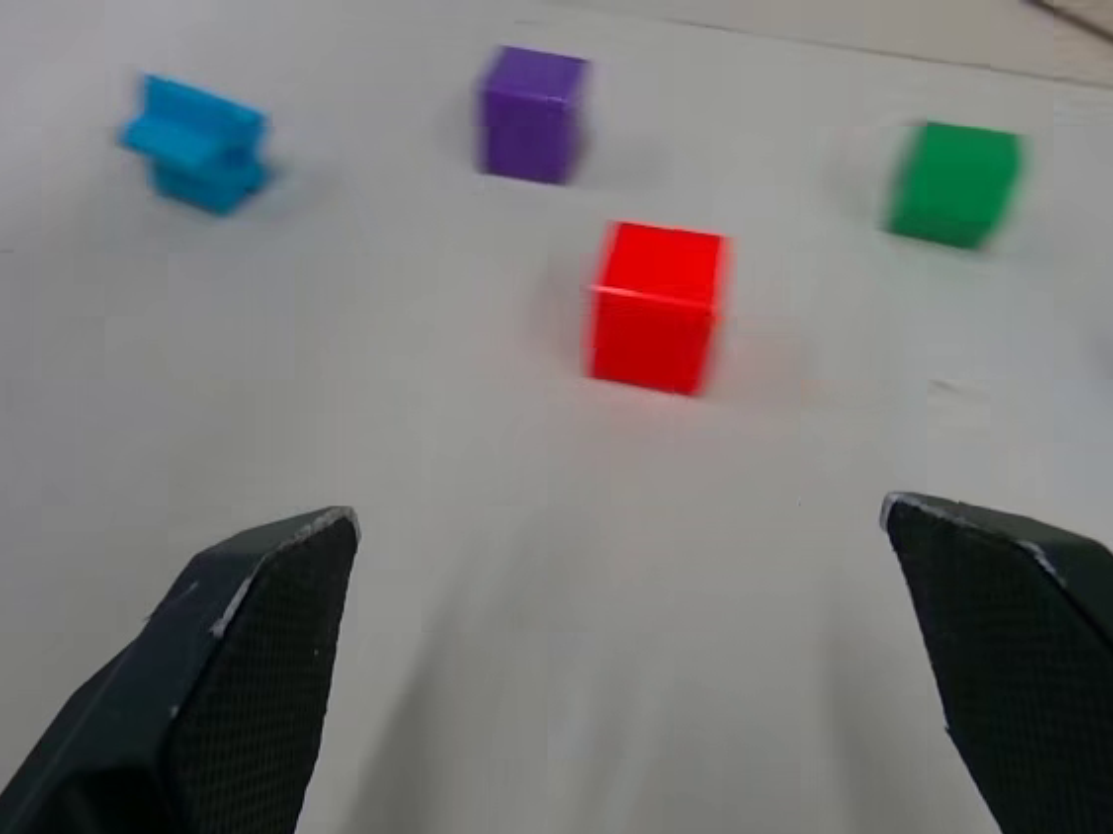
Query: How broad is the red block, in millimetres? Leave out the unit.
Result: 30
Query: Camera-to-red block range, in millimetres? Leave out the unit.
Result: 179
